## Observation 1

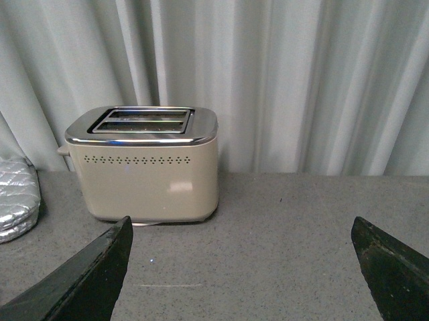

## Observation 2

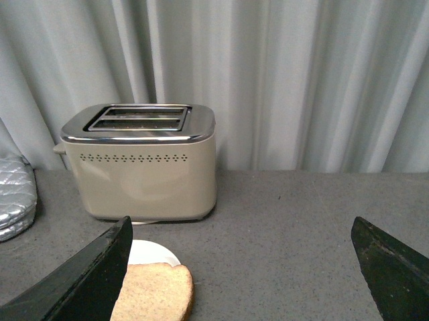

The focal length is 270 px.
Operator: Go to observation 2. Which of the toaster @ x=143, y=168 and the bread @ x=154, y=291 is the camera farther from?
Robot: toaster
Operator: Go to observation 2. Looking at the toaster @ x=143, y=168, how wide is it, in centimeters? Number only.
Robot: 23.7
